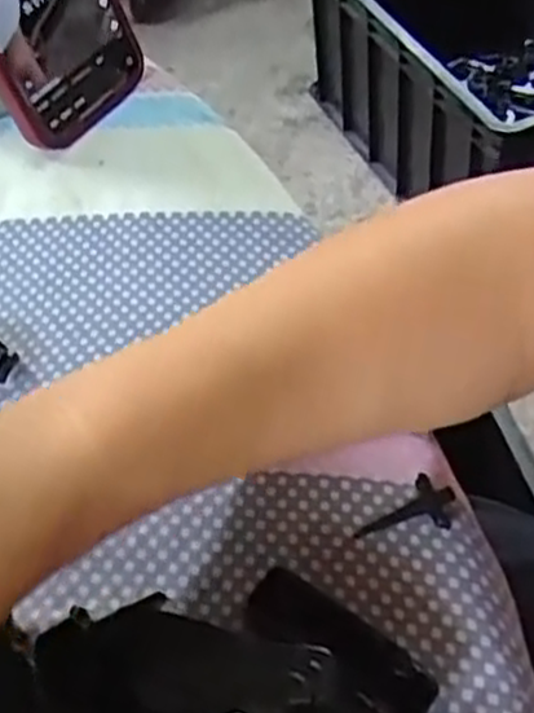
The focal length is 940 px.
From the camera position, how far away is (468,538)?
29.2 centimetres

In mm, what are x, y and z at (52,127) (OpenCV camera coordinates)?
(-98, -105, 418)

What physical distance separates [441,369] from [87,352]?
0.133m

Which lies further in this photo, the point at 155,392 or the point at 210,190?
the point at 210,190

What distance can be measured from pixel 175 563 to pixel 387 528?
66 mm

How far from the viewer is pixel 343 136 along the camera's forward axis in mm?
1684

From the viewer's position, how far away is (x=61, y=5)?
0.412 metres

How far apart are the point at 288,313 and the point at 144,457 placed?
63mm

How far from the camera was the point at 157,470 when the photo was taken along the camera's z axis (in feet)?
0.786

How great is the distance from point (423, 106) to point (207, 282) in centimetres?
103.4

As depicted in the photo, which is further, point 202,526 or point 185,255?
point 185,255

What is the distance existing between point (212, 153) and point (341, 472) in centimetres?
17.8

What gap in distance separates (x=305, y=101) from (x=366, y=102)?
21.8cm

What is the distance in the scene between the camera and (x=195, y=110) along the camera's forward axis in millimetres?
436

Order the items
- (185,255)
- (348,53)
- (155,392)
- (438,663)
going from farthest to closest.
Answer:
1. (348,53)
2. (185,255)
3. (438,663)
4. (155,392)

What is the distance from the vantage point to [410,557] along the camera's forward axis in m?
0.288

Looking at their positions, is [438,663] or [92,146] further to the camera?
[92,146]

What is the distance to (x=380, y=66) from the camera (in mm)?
1396

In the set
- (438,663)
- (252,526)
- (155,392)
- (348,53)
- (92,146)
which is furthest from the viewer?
(348,53)

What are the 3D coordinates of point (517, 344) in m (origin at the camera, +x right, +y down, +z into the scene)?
(0.079, -0.004, 0.299)

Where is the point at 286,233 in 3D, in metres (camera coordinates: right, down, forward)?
(0.008, -0.050, 0.379)

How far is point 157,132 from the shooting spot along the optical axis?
0.427 meters

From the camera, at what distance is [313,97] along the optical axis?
5.808ft
